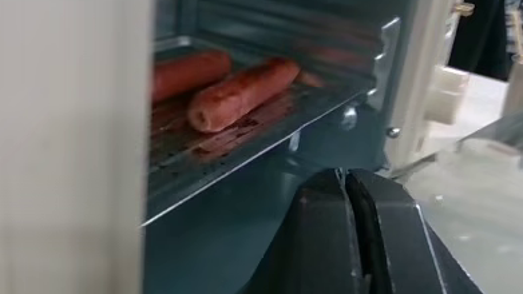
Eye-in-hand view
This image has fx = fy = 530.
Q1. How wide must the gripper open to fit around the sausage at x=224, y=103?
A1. 0.025 metres

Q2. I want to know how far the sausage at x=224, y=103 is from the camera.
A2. 0.324 metres

